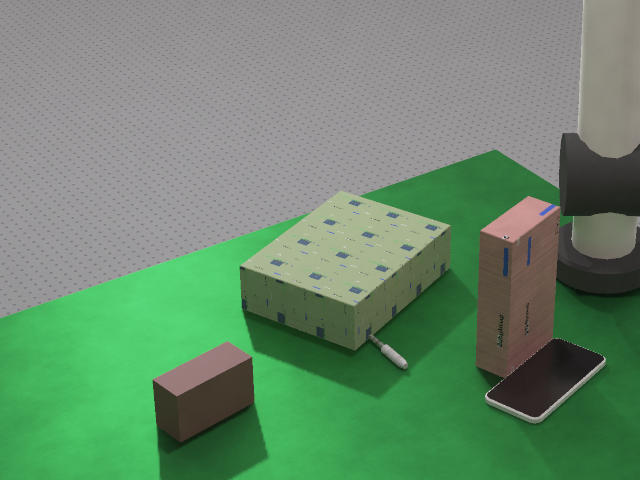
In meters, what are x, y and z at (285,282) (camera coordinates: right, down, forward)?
(-0.040, 0.049, 1.929)

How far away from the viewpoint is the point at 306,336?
1941 millimetres

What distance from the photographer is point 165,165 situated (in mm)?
3893

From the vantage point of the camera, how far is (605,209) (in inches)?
77.30

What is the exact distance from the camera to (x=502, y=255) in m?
1.786

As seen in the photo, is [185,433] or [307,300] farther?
[307,300]

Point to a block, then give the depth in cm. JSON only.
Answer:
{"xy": [203, 391], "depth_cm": 177.0}

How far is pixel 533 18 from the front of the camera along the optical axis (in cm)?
456.9

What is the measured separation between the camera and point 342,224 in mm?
2037

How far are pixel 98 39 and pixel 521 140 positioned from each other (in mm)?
1241

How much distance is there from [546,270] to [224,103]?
7.842 feet

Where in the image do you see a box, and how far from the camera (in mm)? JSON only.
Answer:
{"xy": [516, 285], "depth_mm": 1807}

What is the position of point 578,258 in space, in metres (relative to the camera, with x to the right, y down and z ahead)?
(0.309, 0.022, 2.009)

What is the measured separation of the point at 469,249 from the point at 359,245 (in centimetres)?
17.5

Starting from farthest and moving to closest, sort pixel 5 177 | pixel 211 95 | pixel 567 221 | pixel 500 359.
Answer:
pixel 211 95 > pixel 5 177 > pixel 567 221 > pixel 500 359

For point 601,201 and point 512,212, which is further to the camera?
point 601,201

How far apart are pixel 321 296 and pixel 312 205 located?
71.59 inches

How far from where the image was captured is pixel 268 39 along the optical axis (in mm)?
4487

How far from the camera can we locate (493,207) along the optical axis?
2187mm
